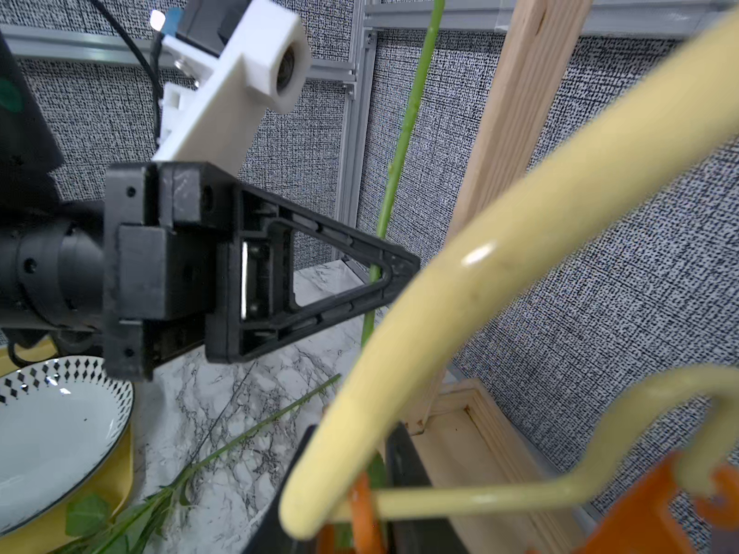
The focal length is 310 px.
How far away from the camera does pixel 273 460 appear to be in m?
0.40

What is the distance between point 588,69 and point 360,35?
1.340 feet

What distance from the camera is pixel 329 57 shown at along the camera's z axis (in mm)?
587

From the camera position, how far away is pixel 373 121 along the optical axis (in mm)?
664

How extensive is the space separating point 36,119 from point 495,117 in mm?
256

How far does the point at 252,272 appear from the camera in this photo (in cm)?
12.3

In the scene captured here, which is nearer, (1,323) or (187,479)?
(1,323)

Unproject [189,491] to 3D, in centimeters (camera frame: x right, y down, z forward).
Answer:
(-21.1, 23.5, 35.8)

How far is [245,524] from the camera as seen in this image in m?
0.34

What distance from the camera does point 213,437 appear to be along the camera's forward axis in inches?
16.20

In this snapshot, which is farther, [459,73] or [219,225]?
[459,73]

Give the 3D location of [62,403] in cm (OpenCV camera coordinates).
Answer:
(-41.2, 15.8, 39.8)

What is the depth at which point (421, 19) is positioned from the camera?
18.48 inches

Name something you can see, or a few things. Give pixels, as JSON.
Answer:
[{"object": "clothes hanger", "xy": [478, 269]}]

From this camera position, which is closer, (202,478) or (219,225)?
(219,225)

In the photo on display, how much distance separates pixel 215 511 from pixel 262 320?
1.138ft

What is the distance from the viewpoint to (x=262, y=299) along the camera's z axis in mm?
127

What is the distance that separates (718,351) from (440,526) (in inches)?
15.43
